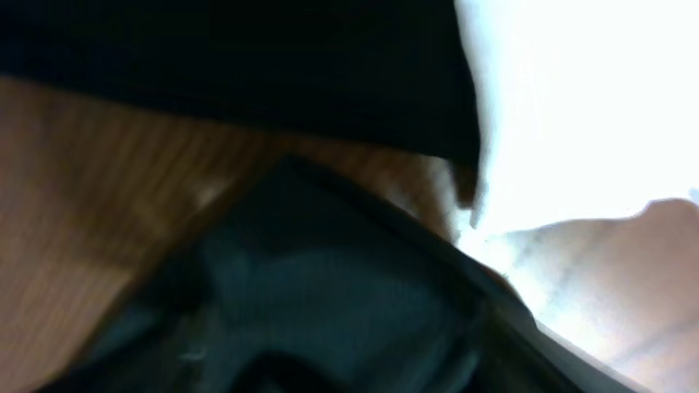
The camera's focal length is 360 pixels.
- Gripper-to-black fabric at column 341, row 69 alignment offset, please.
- Jog 0.1 centimeters to the left and 6.4 centimeters up.
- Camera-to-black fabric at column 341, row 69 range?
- Close to 7.3 centimeters.
